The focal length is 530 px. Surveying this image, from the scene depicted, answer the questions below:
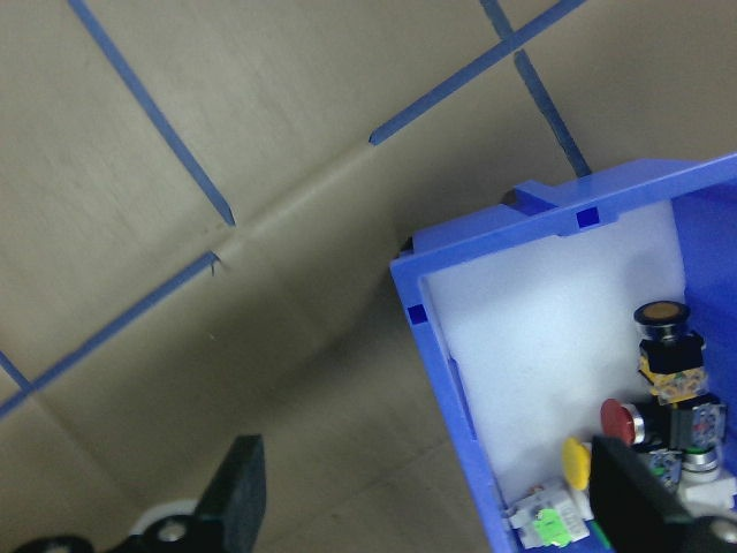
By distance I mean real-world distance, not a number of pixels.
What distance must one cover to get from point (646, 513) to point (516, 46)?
34.0 centimetres

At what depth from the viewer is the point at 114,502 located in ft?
1.57

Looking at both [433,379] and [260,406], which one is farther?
[260,406]

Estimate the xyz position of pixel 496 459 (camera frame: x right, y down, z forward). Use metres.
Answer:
(0.102, 0.150, 0.438)

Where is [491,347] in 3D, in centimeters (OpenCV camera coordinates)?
(9.2, 5.5, 41.8)

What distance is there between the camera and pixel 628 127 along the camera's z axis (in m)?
0.38

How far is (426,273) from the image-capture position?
273 millimetres

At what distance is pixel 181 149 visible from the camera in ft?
1.31

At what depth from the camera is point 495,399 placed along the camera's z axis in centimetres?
42.7

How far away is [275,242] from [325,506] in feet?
0.78

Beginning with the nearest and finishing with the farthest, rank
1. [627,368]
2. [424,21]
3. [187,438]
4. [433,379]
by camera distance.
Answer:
[433,379]
[424,21]
[627,368]
[187,438]

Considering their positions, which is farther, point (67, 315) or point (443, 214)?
point (67, 315)

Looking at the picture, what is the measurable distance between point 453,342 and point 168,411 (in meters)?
0.25

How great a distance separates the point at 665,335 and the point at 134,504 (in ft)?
1.52

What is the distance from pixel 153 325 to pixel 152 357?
0.03m

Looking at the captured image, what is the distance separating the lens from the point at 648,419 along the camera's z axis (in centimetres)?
38.4

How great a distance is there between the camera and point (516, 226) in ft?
0.87

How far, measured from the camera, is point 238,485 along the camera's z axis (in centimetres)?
11.9

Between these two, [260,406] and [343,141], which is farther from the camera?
[260,406]

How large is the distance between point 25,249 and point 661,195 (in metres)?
0.45

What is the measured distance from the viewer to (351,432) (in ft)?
1.48

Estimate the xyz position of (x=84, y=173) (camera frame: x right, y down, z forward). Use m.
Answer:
(-0.221, -0.079, 0.407)

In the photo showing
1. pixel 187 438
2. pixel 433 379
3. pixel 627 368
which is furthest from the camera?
pixel 187 438
